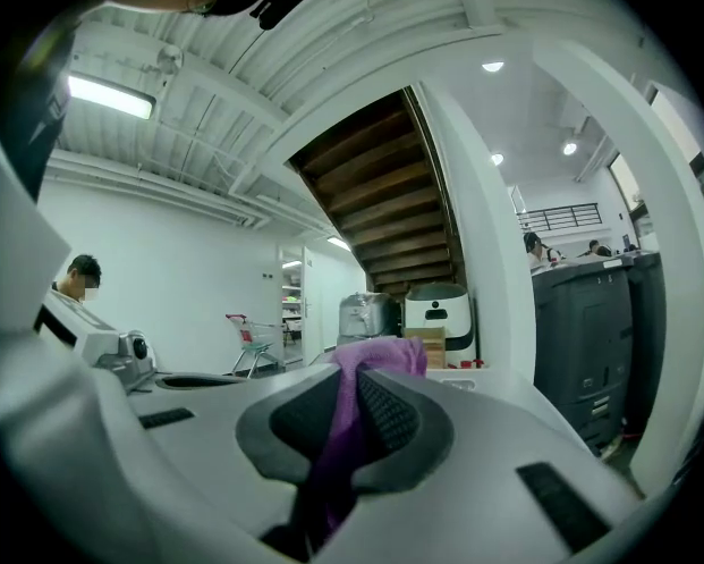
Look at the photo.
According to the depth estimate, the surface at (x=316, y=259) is 3.5 m from the camera.
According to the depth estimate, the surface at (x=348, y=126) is 1.2 m from the camera.
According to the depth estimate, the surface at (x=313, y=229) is 2.8 m from the camera.
